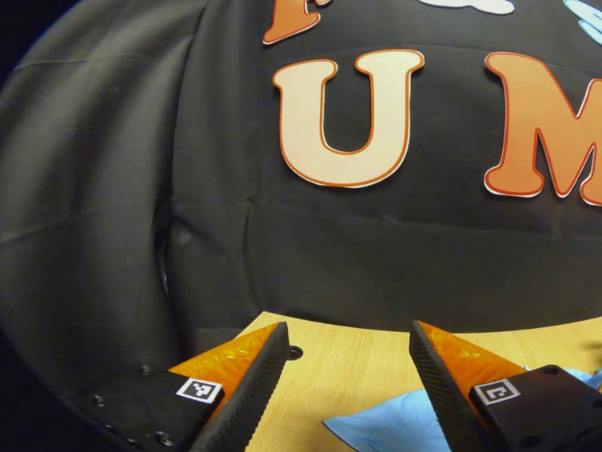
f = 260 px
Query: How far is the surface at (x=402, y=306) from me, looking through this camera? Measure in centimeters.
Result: about 51.9 cm
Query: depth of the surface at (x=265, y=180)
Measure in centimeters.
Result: about 59.8 cm
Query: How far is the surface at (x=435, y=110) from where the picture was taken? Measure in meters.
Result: about 0.376 m
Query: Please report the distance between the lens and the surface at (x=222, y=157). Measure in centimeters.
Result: about 60.5 cm
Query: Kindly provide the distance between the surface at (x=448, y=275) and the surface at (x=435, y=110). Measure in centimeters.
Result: about 38.0 cm
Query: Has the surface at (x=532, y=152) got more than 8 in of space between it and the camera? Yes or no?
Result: yes
